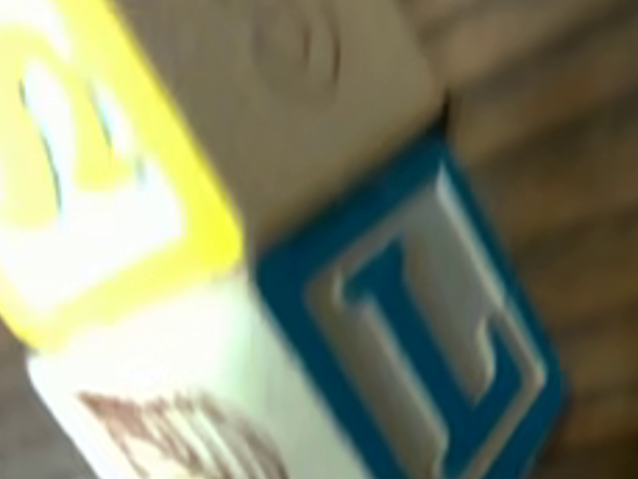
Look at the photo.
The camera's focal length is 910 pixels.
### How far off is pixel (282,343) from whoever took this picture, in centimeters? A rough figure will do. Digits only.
6

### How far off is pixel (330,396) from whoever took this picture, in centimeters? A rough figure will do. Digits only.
7

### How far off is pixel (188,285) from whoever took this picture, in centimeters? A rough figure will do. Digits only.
7

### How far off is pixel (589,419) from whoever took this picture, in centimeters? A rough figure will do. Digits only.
9

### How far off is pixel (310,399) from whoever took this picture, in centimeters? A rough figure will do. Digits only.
6

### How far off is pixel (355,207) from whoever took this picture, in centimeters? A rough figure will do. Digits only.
7

